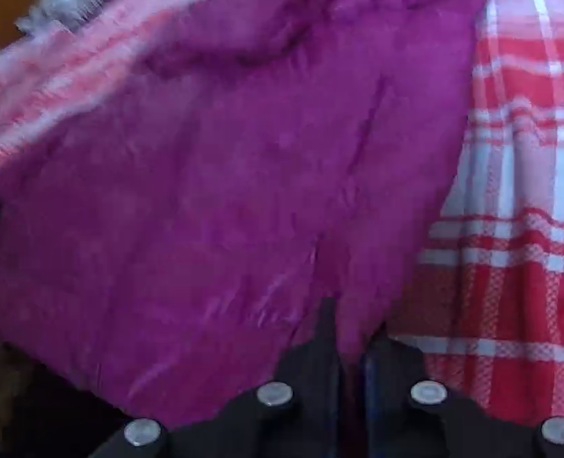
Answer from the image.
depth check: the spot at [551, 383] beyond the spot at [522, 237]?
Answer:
No.
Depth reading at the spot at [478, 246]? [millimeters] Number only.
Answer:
156
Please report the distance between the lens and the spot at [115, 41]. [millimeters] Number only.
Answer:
741
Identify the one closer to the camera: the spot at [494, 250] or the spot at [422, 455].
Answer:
spot at [422, 455]
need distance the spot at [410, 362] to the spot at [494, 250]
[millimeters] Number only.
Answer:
88
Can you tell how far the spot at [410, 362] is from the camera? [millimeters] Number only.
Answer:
87
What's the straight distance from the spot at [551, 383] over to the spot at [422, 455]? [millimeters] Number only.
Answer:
83
